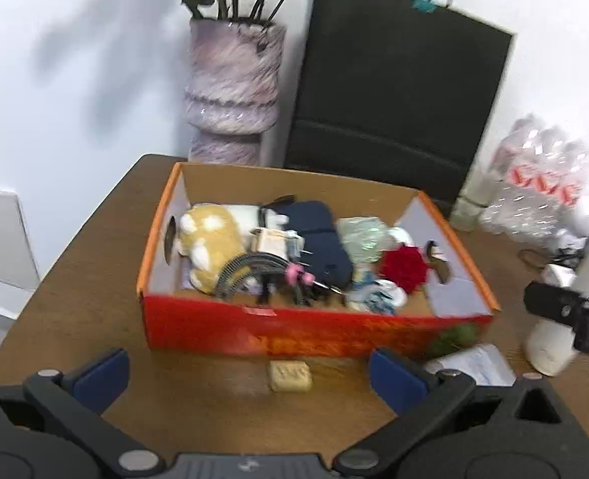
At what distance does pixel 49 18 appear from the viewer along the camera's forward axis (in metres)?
0.46

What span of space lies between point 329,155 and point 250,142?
0.353 feet

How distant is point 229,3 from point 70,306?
36.7 centimetres

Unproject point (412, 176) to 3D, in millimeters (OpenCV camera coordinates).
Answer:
(162, -86, 491)

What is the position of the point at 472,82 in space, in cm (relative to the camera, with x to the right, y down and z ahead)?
(22.7, -19.7, 40.7)

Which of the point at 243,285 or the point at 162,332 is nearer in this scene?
the point at 162,332

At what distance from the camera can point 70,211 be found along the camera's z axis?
2.277ft

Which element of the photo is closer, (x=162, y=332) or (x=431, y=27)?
(x=162, y=332)

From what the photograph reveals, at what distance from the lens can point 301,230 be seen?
1.369ft

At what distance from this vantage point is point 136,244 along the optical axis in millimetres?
400

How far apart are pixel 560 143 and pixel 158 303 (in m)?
0.66

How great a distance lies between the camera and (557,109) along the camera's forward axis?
0.51 meters

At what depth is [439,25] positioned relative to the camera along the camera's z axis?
0.38 m

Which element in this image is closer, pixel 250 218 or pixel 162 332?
pixel 162 332

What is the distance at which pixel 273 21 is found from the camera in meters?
0.48

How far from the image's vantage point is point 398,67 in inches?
16.40

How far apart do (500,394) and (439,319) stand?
0.23 metres

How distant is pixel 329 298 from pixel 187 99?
30.5 centimetres

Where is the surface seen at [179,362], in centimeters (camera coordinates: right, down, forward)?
(-9.5, 10.3, 29.4)

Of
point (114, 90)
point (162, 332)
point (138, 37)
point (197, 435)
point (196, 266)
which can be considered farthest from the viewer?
point (114, 90)

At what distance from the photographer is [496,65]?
0.39 metres

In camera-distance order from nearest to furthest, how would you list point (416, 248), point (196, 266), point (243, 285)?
point (196, 266) < point (243, 285) < point (416, 248)

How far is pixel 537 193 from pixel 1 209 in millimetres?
1113
